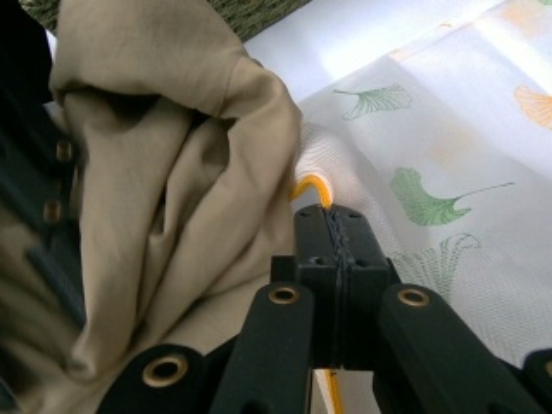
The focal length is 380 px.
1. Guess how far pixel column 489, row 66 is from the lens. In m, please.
0.255 metres
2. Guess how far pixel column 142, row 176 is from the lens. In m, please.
0.122 metres
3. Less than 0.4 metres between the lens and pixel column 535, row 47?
Yes
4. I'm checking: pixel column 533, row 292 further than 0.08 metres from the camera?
Yes
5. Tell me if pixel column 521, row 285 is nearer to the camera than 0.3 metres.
Yes
